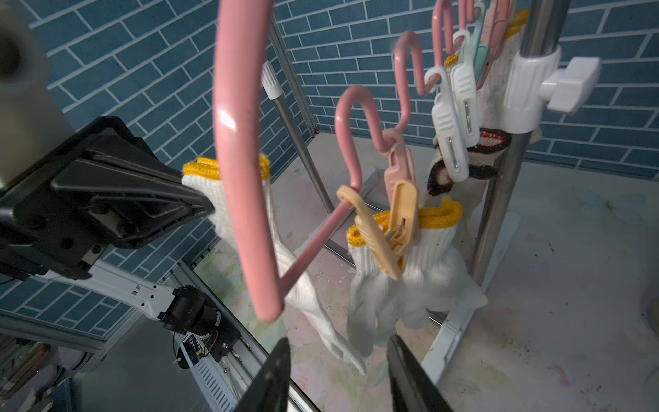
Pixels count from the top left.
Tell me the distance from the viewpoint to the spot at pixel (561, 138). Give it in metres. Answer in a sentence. The spot at pixel (561, 138) is at a depth of 0.547 metres.
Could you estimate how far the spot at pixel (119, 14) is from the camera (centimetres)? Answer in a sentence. The distance between the lens and the spot at pixel (119, 14) is 53.6 centimetres.
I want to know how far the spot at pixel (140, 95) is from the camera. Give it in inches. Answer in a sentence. The estimated depth of the spot at pixel (140, 95) from the camera is 23.7 inches.
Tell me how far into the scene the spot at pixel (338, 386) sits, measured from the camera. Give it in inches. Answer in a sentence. The spot at pixel (338, 386) lies at roughly 17.1 inches from the camera.
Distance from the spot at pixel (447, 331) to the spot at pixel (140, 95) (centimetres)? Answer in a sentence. From the spot at pixel (140, 95) to the spot at pixel (447, 331) it is 86.7 centimetres.
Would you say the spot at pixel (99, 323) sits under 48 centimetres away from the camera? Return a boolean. false
